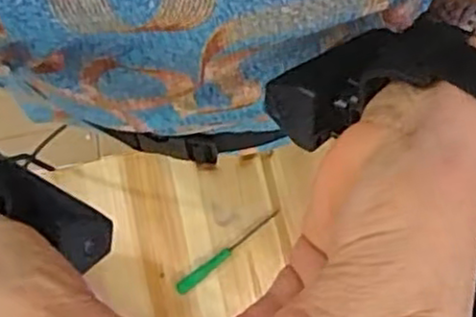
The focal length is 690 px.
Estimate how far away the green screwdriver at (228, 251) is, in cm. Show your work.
Opposite edges: (175, 287), (278, 212)
Physical span across the view ≈ 10.1 cm
Span in the image = √((278 - 175)² + (287 - 212)²) = 127 px
Depth = focal length × physical span / span in the image = 690 × 10.1 / 127 = 54.9 cm
